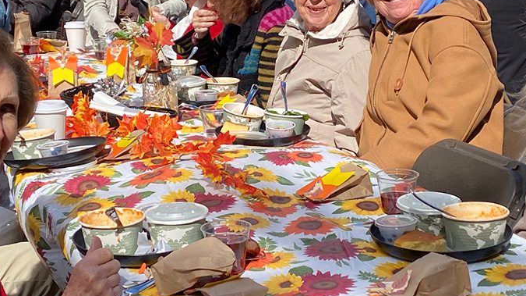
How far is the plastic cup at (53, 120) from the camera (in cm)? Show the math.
Edge pixels: (55, 99), (55, 139)
Actual size ≈ 14.8 cm
Apparent size = 139 - 99 = 40 px
Focal length ≈ 860 px
Depth = focal length * actual size / apparent size = 860 * 14.8 / 40 = 318.2 cm
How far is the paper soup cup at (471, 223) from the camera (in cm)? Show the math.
Edge pixels: (441, 215), (509, 215)
Actual size ≈ 15.3 cm
Apparent size = 509 - 441 = 68 px
Depth = focal length * actual size / apparent size = 860 * 15.3 / 68 = 193.5 cm
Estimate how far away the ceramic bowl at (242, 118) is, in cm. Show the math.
Edge pixels: (222, 105), (262, 120)
Actual size ≈ 16.3 cm
Apparent size = sqrt((262 - 222)^2 + (120 - 105)^2) = 43 px
Depth = focal length * actual size / apparent size = 860 * 16.3 / 43 = 326.0 cm
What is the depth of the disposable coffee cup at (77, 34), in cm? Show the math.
Edge pixels: (75, 21), (75, 51)
Actual size ≈ 20.4 cm
Apparent size = 51 - 21 = 30 px
Depth = focal length * actual size / apparent size = 860 * 20.4 / 30 = 584.8 cm
